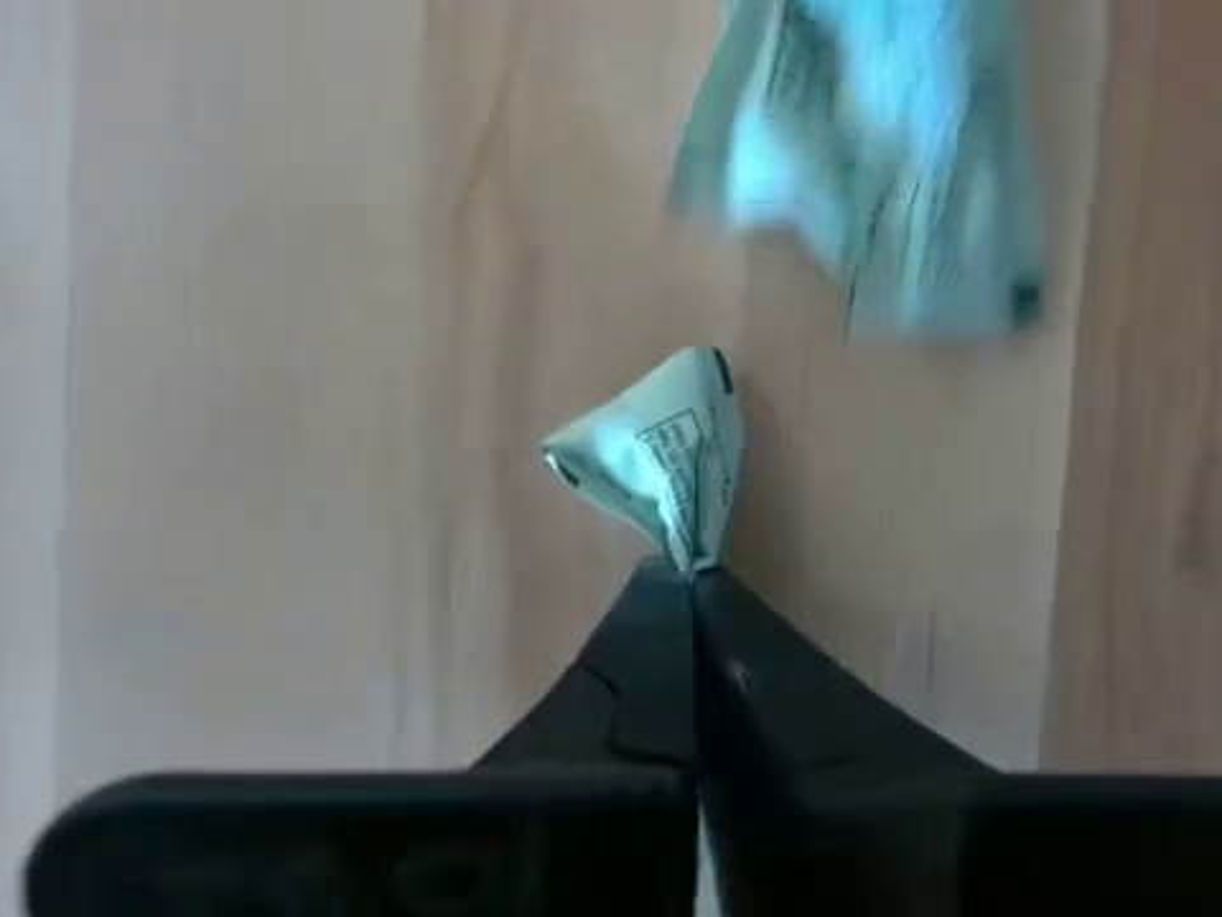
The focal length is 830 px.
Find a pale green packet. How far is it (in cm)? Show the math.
Location: (856, 131)
Edge pixels: (675, 169), (1032, 169)
Size in pixels = 1032 − 675 = 357 px
True size ≈ 4.4 cm
Depth = focal length × true size ÷ size in pixels = 830 × 4.4 ÷ 357 = 10.2 cm
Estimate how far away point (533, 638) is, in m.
0.11
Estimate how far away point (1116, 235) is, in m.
0.10
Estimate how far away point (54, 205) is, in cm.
10.3
